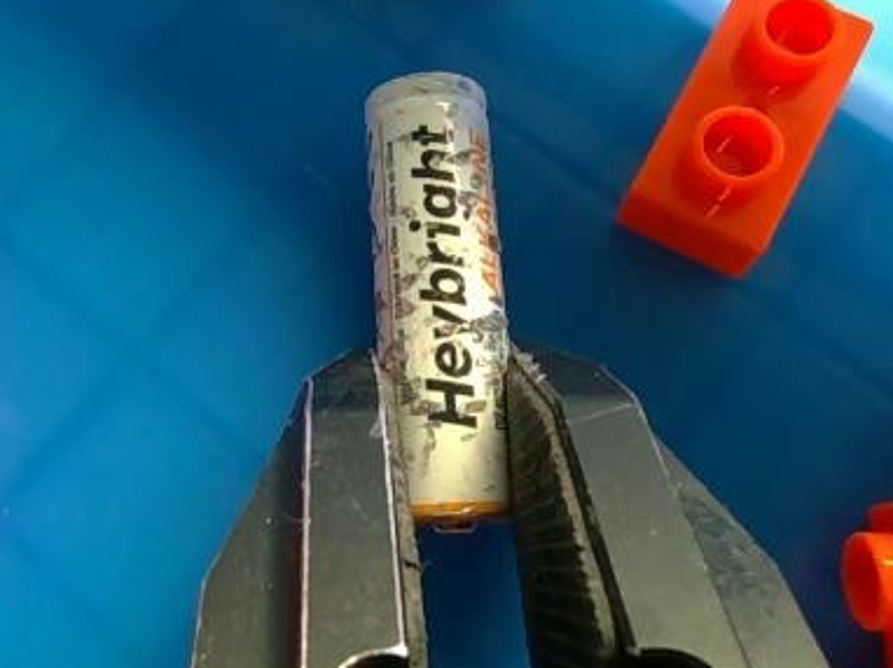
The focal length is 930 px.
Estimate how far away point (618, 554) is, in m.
0.064
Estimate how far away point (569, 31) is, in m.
0.131
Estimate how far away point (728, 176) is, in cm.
10.7
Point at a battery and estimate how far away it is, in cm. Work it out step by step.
Location: (435, 246)
Opposite edges: (377, 301), (503, 295)
Size in the image = √((503 − 377)² + (301 − 295)²) = 126 px
Real size ≈ 1.4 cm
Depth = focal length × real size ÷ size in the image = 930 × 1.4 ÷ 126 = 10.3 cm
